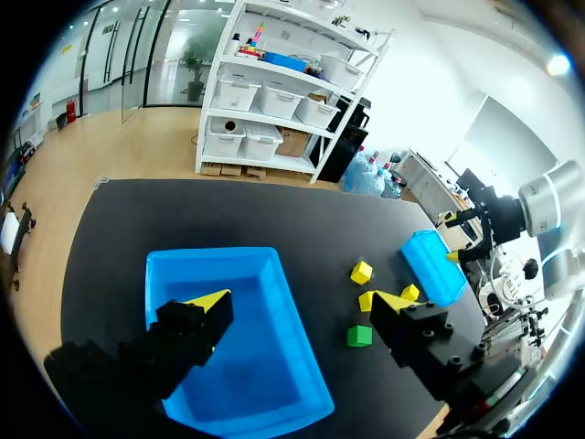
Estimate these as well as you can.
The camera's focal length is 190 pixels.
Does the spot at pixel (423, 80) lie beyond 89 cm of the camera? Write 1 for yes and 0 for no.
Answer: 1
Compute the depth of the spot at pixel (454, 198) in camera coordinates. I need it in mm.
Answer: 1799 mm
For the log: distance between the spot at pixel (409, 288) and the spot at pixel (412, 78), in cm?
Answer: 269.3 cm
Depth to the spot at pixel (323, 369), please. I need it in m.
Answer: 0.225 m
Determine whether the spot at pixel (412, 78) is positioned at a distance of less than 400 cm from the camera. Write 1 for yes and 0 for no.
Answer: 1
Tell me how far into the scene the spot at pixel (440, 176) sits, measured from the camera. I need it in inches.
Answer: 84.4 in
